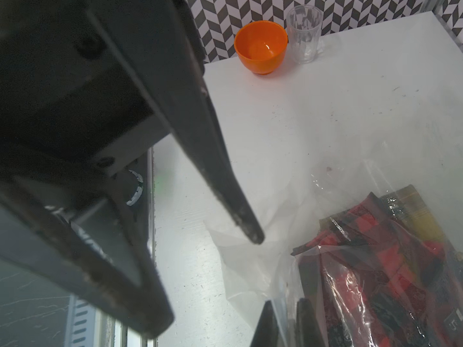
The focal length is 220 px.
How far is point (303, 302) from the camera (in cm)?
7.9
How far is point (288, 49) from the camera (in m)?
0.514
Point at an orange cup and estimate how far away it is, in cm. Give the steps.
Location: (260, 41)
Opposite edges: (254, 72), (265, 20)
Apparent span = √((265 - 254)² + (72 - 20)²) = 53 px
Physical span ≈ 11.7 cm
Depth = focal length · physical span / apparent span = 220 · 11.7 / 53 = 48.6 cm
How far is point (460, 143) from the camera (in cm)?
41.5
